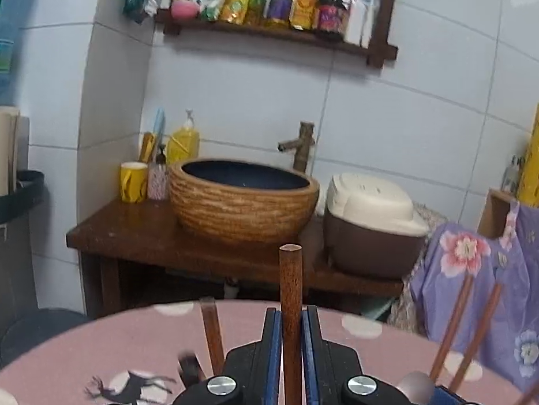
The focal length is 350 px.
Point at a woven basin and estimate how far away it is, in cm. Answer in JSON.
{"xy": [242, 201], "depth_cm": 72.5}
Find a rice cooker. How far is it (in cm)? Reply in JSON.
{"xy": [372, 227], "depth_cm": 69.3}
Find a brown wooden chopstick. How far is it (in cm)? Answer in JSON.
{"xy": [291, 296], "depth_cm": 12.0}
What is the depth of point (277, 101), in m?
1.07
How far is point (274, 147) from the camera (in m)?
1.11
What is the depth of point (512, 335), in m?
0.78
